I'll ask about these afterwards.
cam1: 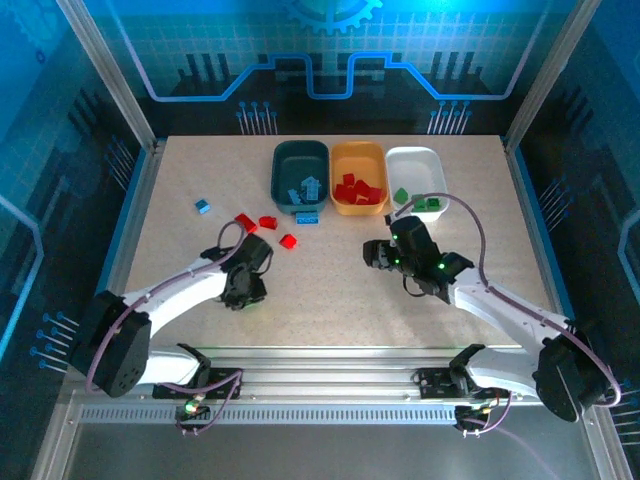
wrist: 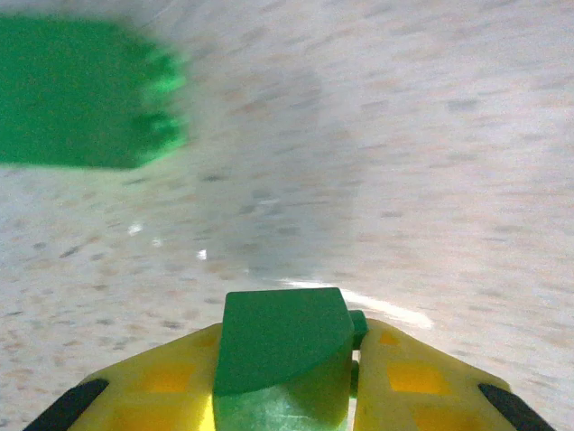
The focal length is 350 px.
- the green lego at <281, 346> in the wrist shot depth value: 76 mm
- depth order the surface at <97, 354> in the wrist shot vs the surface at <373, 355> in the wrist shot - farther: the surface at <97, 354> in the wrist shot
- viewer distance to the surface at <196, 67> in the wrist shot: 103 mm
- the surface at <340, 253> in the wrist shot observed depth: 123 mm
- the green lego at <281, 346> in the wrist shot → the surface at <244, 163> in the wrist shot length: 59 mm
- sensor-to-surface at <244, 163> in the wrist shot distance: 112 mm
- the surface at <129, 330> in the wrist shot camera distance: 128 mm
